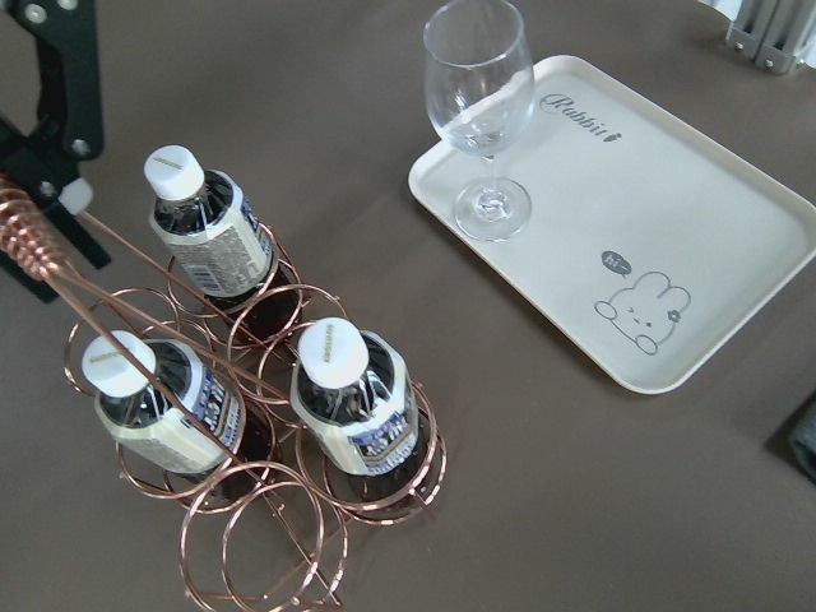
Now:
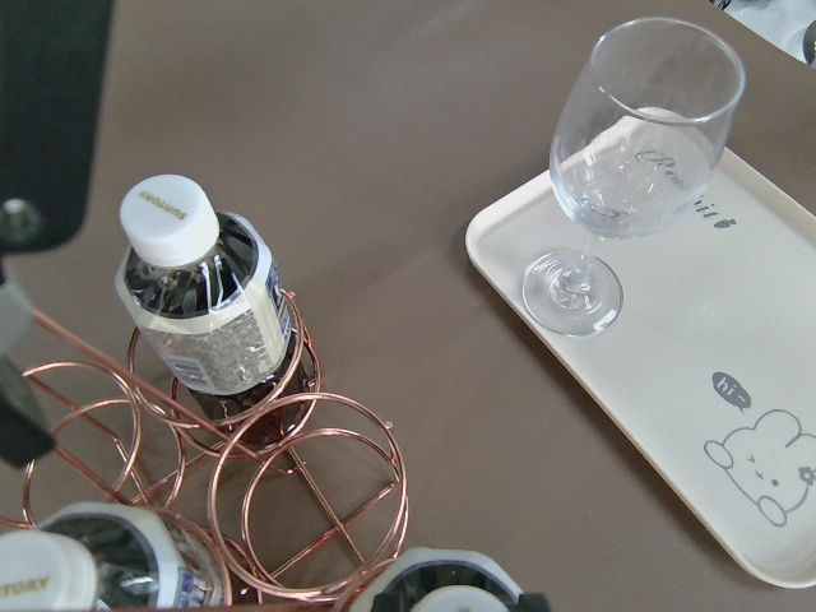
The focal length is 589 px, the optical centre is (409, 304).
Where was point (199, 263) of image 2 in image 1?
[194, 197]
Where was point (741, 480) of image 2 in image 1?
[623, 326]
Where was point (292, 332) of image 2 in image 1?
[272, 251]
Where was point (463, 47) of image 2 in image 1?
[402, 32]
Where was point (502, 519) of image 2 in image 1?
[447, 375]
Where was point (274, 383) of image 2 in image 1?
[262, 284]
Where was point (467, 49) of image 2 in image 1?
[405, 33]
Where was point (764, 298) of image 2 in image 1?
[643, 192]
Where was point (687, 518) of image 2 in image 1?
[583, 357]
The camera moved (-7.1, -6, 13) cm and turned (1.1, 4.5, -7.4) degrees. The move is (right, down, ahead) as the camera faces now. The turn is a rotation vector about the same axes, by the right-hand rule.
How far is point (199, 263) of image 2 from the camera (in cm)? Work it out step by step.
Same point in image 1: (194, 197)
Lens distortion: small
Without the rotation = (194, 197) rotated by (-1.1, -4.5, 7.4) degrees = (157, 175)
Disparity in y = 175 - 263 = -88 px
Pixels from centre = 175 - 304 = -129 px
Depth = (focal length * move down - pixels from centre * move ahead) / disparity = (589 * (-6) - (-129) * 13) / (-88) = (-3534 - (-1677)) / (-88) = -1857 / (-88) = 21.1 cm
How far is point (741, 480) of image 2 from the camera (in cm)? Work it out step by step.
Same point in image 1: (623, 326)
Lens distortion: small
Without the rotation = (623, 326) rotated by (-1.1, -4.5, 7.4) degrees = (567, 360)
Disparity in x = 567 - 741 = -174 px
Pixels from centre = 567 - 409 = 158 px
Depth = (focal length * move right - pixels from centre * move ahead) / disparity = (589 * (-7.1) - 158 * 13) / (-174) = (-4181.9 - 2054) / (-174) = -6235.9 / (-174) = 35.8 cm
